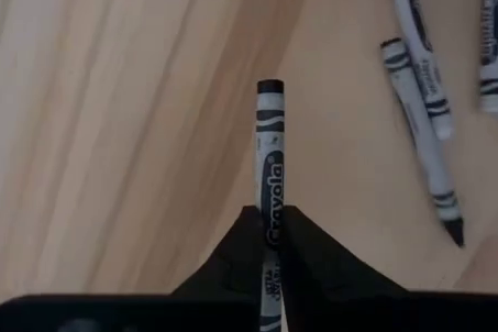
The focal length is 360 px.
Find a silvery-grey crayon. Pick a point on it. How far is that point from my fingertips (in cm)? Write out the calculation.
Where the fingertips would meet: at (270, 225), depth ≈ 11.0 cm
Silvery-grey crayon: at (396, 57), depth ≈ 14.7 cm
Ahead = object depth − fingertip depth = 14.7 − 11.0 = 3.7 cm
Right of the fingertips ≈ 5.6 cm
Down from the fingertips ≈ -6.3 cm
Distance = √(ahead² + right² + down²) = √(3.7² + 5.6² + (-6.3)²) = 9.2 cm
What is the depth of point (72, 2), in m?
0.176
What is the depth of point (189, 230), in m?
0.174
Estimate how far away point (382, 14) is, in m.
0.150
